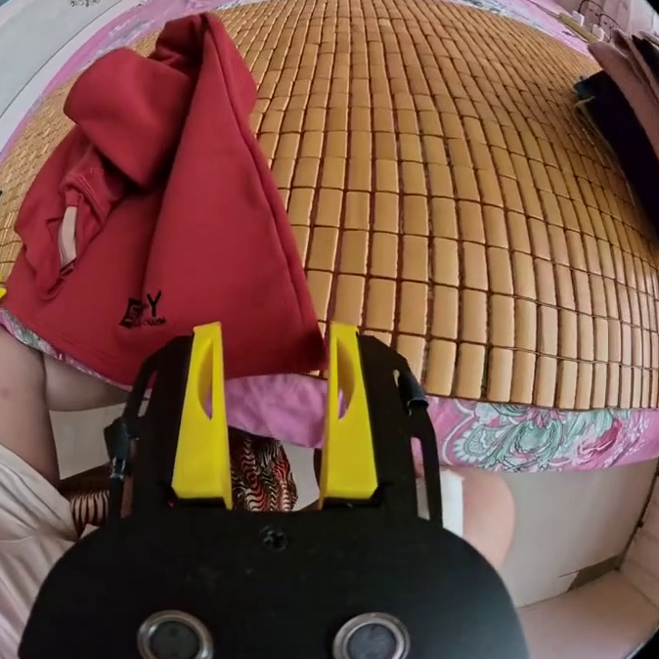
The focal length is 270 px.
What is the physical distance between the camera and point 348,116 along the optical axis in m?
0.240

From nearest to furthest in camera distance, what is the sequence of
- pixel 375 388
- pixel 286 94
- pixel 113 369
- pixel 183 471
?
pixel 183 471
pixel 375 388
pixel 113 369
pixel 286 94

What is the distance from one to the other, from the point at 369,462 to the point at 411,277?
0.162 metres

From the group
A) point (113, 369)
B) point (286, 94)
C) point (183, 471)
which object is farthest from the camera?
point (286, 94)

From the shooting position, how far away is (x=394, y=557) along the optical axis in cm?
4.3

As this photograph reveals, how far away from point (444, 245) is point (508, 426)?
14.9 cm

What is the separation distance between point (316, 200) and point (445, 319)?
142mm

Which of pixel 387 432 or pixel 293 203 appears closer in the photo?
pixel 387 432

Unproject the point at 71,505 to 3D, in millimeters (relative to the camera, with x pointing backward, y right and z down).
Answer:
(-179, -281, 209)

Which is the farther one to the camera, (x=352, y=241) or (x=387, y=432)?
(x=352, y=241)

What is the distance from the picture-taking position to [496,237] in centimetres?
20.3

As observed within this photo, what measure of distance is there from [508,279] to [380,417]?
0.612ft

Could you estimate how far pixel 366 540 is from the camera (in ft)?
0.151

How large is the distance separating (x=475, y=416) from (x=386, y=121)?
11.00 inches

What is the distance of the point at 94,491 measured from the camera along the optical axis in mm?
199

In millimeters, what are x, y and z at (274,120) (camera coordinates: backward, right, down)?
(-245, -51, -229)

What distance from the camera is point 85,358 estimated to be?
0.601 feet

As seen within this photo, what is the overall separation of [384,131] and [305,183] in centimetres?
10.3

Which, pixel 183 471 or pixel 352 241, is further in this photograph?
pixel 352 241

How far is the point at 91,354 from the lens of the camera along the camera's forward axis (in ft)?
0.606

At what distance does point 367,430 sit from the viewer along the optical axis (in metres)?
0.075

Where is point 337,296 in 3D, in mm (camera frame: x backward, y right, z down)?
(-203, 6, -24)

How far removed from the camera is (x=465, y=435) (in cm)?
19.3
